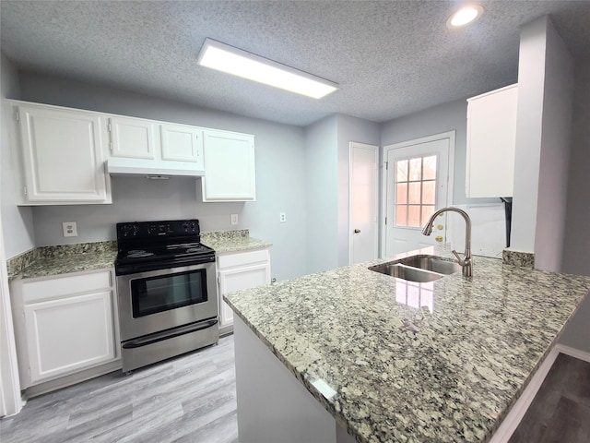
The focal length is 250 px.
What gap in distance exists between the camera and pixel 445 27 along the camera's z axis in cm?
157

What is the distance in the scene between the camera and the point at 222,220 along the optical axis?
298 cm

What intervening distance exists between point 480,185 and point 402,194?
1389 millimetres

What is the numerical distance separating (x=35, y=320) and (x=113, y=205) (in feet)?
3.49

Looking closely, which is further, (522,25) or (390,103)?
(390,103)

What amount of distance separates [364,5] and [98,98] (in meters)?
2.33

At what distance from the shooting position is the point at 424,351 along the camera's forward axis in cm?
72

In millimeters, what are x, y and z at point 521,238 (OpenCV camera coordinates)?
(1444, 109, 1616)

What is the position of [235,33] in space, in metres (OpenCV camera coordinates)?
(-0.38, -1.19, 1.60)

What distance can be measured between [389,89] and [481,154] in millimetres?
1076

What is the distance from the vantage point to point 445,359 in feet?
2.24

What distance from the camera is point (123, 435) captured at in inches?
58.4

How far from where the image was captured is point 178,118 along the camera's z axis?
2662 mm

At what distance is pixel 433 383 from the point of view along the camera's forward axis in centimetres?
60

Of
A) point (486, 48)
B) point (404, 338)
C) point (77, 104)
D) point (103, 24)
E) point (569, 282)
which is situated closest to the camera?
point (404, 338)

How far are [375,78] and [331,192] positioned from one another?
132 cm

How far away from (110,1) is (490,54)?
2.51 m

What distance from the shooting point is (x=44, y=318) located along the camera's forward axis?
1.74 m

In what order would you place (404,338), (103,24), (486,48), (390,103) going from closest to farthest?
1. (404,338)
2. (103,24)
3. (486,48)
4. (390,103)

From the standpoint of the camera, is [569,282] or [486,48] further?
[486,48]

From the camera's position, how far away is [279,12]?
144cm

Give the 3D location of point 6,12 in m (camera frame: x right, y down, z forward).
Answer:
(-1.60, -1.16, 1.41)

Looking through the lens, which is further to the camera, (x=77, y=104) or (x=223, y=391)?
(x=77, y=104)
